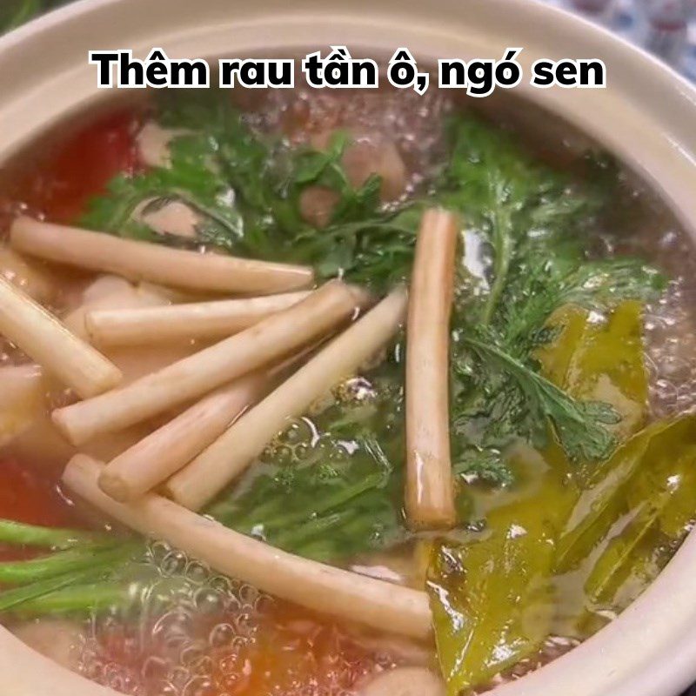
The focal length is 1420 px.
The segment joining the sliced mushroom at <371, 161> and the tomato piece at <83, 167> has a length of 9.4 centimetres.
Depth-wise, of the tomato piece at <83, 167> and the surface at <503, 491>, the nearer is the surface at <503, 491>.
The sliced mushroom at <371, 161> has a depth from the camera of 46.5 centimetres.
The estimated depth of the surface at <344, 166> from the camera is 46.3 centimetres.
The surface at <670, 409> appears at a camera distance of 40.3 centimetres.
